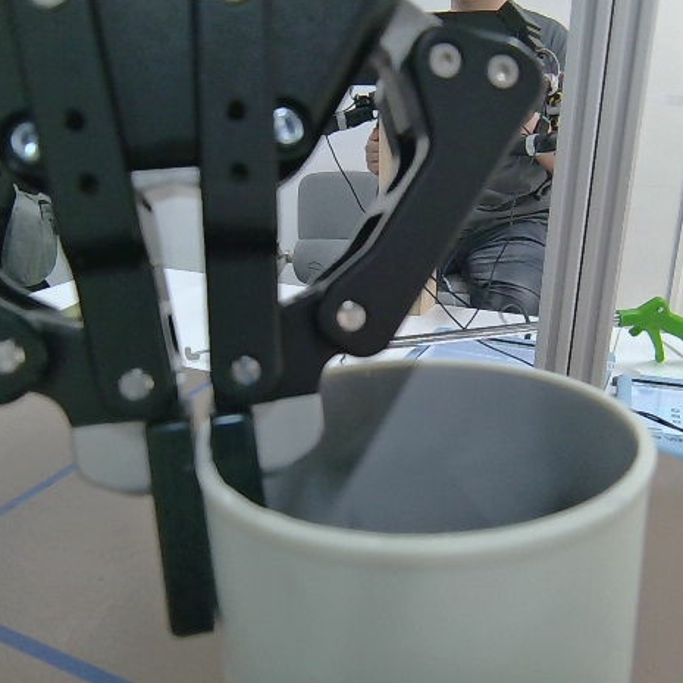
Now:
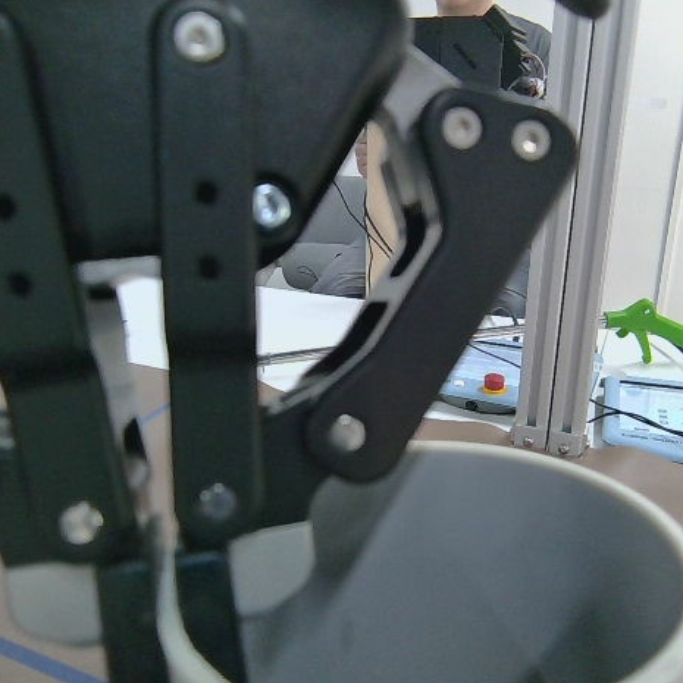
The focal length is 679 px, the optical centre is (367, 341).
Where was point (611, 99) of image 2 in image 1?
[628, 96]
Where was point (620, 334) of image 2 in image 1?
[633, 332]
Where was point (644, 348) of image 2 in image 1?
[656, 347]
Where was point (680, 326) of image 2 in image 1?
out of view
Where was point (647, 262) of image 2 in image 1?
[659, 259]
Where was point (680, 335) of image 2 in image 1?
out of view
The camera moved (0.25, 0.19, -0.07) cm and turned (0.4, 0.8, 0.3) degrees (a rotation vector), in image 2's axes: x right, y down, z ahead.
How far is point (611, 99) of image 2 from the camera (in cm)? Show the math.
Match in image 1: (628, 96)
Lens distortion: small
Without the rotation = (628, 96) rotated by (-0.4, -0.8, -0.3) degrees = (615, 101)
Shift in x = 615 - 611 = 4 px, too small to triangulate
Depth by eye: about 52.0 cm
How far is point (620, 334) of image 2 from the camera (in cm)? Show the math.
Match in image 1: (633, 332)
Lens distortion: small
Without the rotation = (633, 332) rotated by (-0.4, -0.8, -0.3) degrees = (622, 335)
Shift in x = 622 - 620 = 2 px, too small to triangulate
Depth by eye: about 109.3 cm
